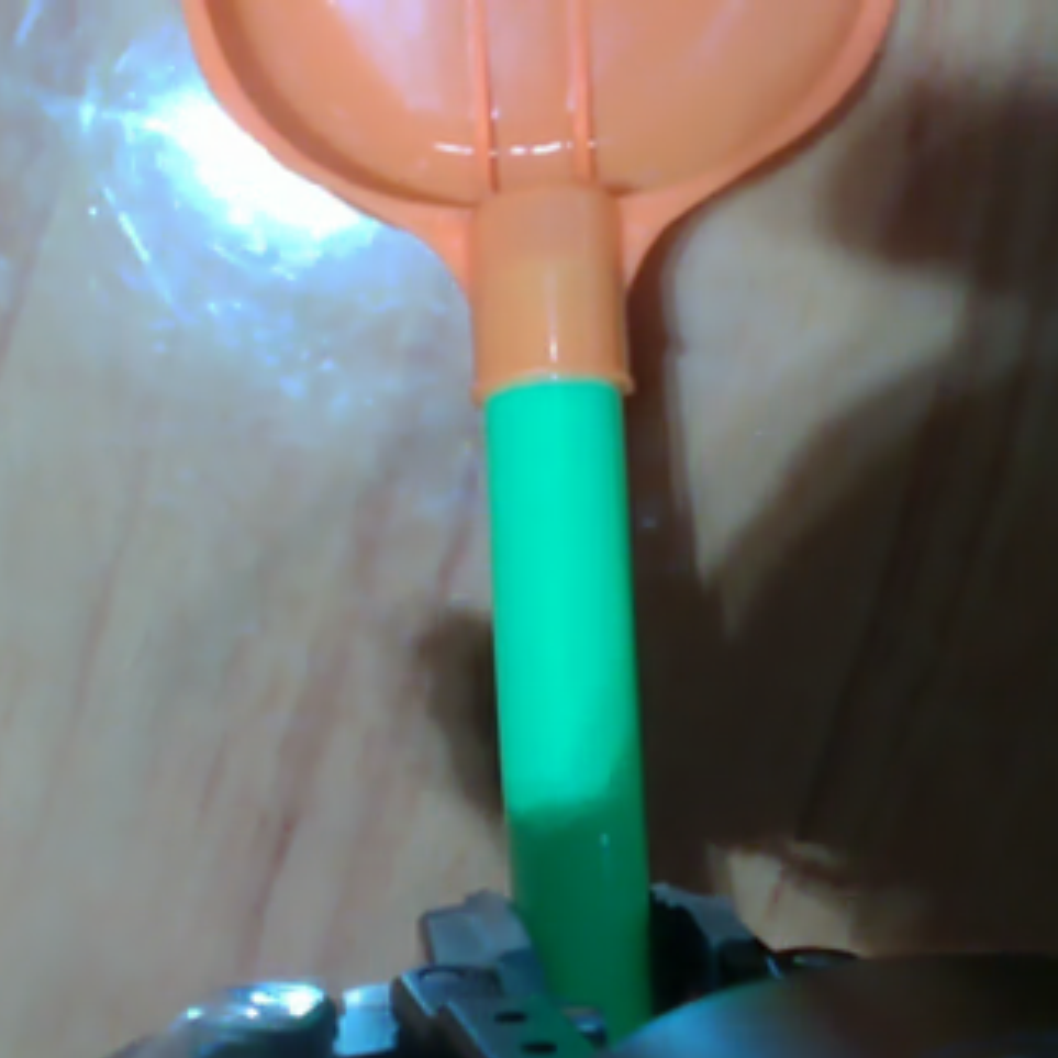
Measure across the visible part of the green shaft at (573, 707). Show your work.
Real size ~ 1.7 cm
Edges: (497, 711), (636, 704)
Size in the image = sqrt((636 - 497)**2 + (711 - 704)**2) = 139 px
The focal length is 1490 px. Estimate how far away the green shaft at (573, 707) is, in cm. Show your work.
Distance from the camera = focal length * real size / size in the image = 1490 * 1.7 / 139 = 18.2 cm
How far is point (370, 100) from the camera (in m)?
0.21
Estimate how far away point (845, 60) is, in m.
0.21
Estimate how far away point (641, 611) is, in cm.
27.9
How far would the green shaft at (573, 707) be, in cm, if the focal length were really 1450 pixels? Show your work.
Distance from the camera = focal length * real size / size in the image = 1450 * 1.7 / 139 = 17.7 cm
